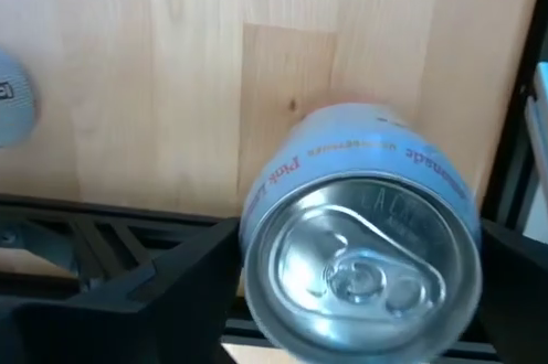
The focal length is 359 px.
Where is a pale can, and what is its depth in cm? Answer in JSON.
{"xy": [361, 247], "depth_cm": 8.4}
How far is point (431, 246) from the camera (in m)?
0.084
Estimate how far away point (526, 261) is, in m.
0.077
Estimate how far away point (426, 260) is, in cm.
8.5
